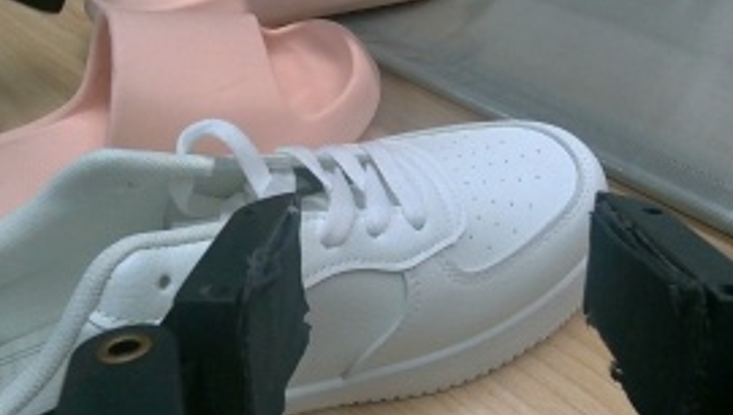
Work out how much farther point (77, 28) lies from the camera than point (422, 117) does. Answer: Point (77, 28) is 9.8 cm farther back.
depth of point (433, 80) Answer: I'd say 35.0 cm.
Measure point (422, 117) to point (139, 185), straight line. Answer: Roughly 18.2 cm.
